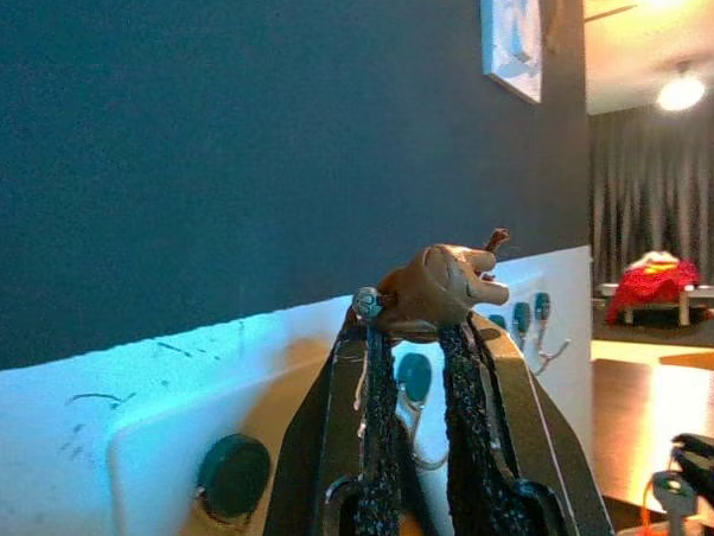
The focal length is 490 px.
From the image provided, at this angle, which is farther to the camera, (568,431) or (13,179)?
(13,179)

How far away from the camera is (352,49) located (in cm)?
18.1

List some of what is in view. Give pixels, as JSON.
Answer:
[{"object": "lit ceiling lamp", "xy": [681, 91]}]

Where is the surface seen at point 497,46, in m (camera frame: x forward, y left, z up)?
(0.292, -0.085, 0.134)

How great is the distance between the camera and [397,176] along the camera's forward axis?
204 millimetres

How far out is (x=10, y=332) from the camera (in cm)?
8.9

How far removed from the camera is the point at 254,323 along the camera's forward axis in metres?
0.13

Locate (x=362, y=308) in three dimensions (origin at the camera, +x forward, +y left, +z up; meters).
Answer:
(0.099, -0.001, -0.008)

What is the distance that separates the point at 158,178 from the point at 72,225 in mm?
23

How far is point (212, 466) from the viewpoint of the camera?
0.12 meters

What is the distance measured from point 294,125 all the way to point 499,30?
202 millimetres

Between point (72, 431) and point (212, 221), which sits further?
point (212, 221)

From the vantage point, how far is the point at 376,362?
0.09 m

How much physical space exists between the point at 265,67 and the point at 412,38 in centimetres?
10.1

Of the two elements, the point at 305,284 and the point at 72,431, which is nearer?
the point at 72,431

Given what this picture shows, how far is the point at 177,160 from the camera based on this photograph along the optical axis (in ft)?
0.39

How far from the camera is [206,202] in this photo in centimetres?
12.5

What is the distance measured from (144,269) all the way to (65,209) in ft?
0.07
